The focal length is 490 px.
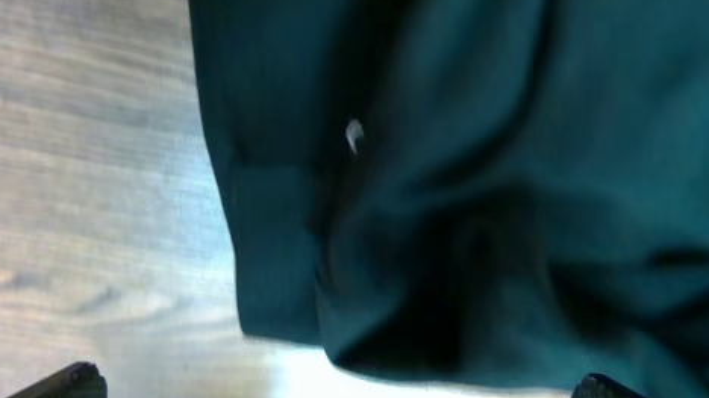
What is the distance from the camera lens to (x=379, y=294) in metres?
0.14

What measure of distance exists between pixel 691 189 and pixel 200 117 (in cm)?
14.4

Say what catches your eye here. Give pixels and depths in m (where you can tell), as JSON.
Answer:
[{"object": "black soft-fabric garment", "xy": [491, 171]}, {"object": "brown wooden table", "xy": [6, 124], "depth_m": 0.164}]

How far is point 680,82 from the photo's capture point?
11.7 centimetres

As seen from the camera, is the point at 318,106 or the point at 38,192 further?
the point at 38,192

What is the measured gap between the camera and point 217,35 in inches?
5.66

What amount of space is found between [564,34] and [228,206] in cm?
12.2

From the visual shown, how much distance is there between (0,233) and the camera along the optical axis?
0.632 feet

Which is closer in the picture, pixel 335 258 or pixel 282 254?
pixel 335 258

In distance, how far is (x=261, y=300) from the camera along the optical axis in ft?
0.63

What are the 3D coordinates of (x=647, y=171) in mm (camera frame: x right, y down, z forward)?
(75, -7, 128)

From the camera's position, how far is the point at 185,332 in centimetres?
22.5

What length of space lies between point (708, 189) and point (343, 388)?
7.20 inches

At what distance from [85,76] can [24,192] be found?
6.0cm

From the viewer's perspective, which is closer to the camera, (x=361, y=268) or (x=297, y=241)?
(x=361, y=268)

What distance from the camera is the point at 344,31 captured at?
141 millimetres

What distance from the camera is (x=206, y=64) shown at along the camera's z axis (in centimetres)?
14.9

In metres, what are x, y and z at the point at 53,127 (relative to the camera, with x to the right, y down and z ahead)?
(-0.103, -0.024, 0.165)
